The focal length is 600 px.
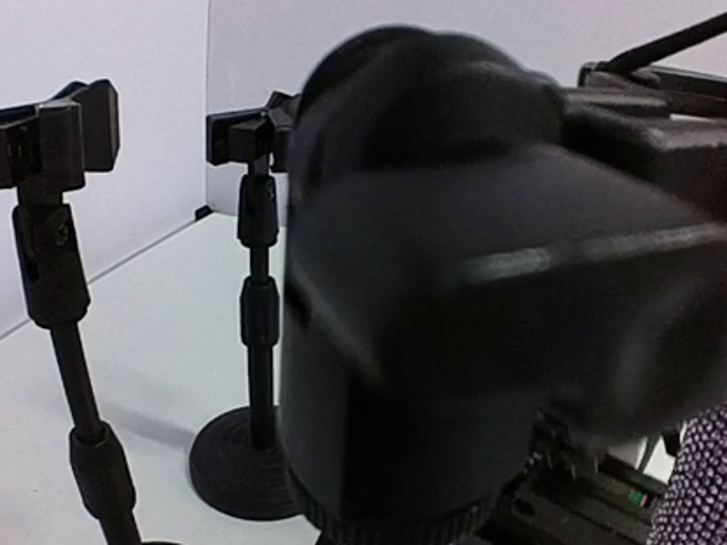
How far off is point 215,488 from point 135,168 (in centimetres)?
49.6

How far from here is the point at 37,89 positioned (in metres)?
0.549

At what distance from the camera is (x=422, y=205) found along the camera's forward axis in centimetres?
4.6

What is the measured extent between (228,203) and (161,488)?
580 mm

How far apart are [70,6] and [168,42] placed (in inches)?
7.26

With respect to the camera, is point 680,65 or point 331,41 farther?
point 331,41

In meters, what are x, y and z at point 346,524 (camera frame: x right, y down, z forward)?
(-0.002, 0.025, 0.055)

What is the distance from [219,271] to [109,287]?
0.133 meters

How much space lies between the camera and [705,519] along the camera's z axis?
8.9 cm

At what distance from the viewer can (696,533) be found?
0.296 ft

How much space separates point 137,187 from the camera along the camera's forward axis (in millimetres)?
747

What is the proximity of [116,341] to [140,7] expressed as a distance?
1.364ft

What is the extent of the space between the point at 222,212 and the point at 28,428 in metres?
0.536

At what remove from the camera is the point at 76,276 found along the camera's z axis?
19.1cm

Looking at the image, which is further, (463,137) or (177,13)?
(177,13)

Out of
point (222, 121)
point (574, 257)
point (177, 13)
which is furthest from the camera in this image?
point (177, 13)

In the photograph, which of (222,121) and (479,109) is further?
(222,121)

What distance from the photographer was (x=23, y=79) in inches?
20.74

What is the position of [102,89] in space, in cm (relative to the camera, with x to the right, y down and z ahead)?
(-9.8, -7.0, 20.3)

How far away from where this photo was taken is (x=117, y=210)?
0.719m

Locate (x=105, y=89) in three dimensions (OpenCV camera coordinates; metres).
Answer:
(-0.097, -0.070, 0.205)

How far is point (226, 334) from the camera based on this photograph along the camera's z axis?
57.2cm

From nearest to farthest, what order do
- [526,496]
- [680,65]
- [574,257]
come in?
[574,257], [526,496], [680,65]
